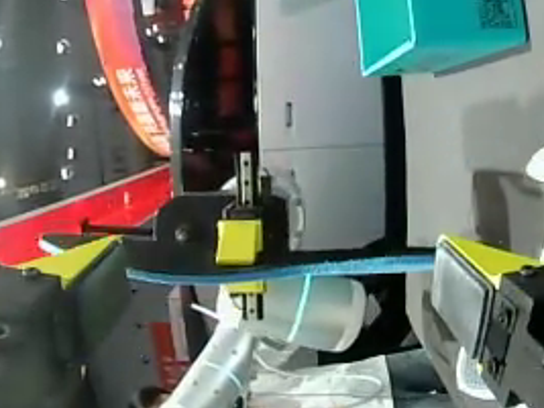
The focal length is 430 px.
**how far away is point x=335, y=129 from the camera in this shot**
269cm

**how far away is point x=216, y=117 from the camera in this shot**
281cm

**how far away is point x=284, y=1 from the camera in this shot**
252cm

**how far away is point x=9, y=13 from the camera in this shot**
512cm

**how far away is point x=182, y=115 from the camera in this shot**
278cm

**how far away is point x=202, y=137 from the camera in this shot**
284cm

